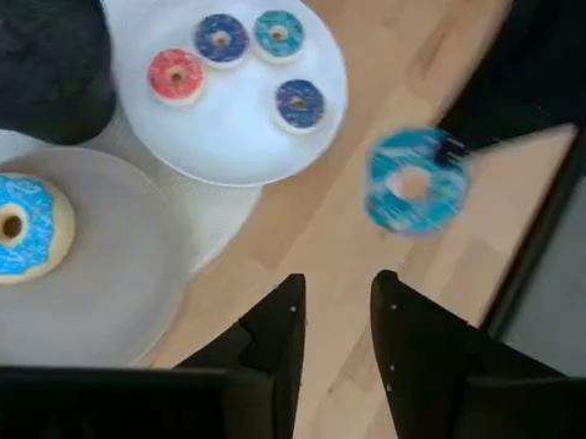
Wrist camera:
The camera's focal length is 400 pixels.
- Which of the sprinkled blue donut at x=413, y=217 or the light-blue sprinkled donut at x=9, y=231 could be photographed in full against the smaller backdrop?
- the sprinkled blue donut
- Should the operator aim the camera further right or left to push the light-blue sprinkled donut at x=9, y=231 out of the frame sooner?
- right
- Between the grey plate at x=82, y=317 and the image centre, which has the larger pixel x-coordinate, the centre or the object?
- the centre
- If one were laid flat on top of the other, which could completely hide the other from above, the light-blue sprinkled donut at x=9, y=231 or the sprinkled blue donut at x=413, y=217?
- the light-blue sprinkled donut
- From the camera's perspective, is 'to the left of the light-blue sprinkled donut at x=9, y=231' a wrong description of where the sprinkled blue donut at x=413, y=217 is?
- yes
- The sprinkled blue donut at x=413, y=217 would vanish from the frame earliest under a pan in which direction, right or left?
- left
